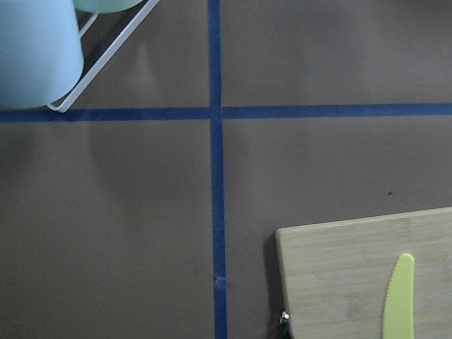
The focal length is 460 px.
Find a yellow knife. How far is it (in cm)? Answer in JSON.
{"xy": [398, 330], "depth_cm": 34.0}
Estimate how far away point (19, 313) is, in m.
0.348
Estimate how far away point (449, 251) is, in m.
0.345
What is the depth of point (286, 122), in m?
0.360
